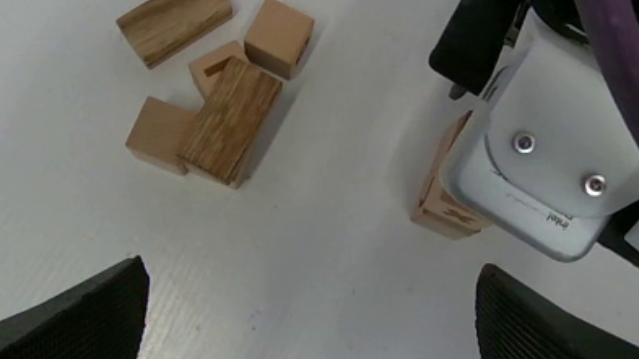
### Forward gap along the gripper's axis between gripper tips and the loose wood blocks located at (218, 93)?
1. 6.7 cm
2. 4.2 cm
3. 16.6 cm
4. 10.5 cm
3

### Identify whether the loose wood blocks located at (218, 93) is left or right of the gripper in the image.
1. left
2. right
1

